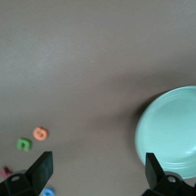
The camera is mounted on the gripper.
Give the depth of the spot at (184, 113) relative to the camera.
0.307 meters

Camera distance of the green plate near (187, 130)?
0.315 meters

In the actual world, the spot at (65, 24) is how far from the green plate near (187, 130)?
0.320 meters

Find the distance between the spot at (135, 77) and the camera.
0.305 meters

